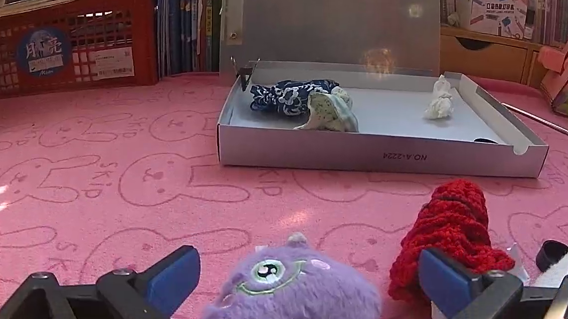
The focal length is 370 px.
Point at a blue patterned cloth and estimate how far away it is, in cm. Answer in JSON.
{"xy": [286, 97], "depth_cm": 35.8}
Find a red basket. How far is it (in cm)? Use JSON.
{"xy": [98, 41], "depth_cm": 44.7}
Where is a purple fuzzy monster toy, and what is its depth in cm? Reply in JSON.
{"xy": [286, 299], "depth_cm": 14.2}
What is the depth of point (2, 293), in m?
0.153
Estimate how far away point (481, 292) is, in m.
0.095
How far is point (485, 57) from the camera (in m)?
0.559
